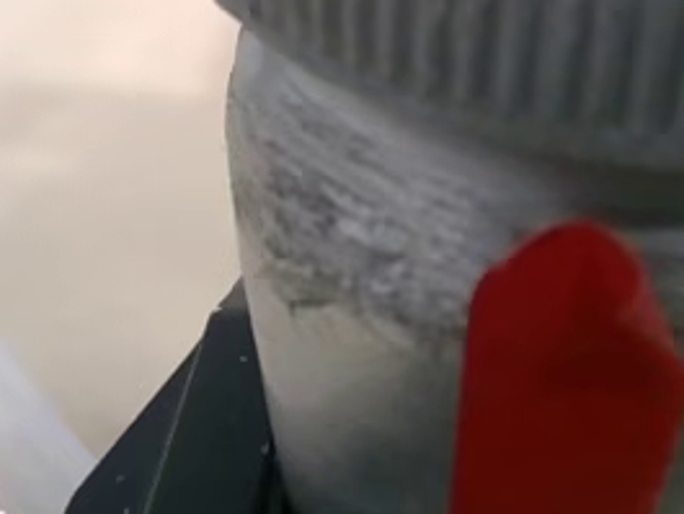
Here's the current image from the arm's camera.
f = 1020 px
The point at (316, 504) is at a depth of 63 mm.
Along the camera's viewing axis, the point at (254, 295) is 62 mm out.
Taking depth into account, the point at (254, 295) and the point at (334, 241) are 8 mm apart.
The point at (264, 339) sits 62 mm from the camera.
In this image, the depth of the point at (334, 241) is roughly 57 mm.
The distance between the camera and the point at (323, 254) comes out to 58 mm.
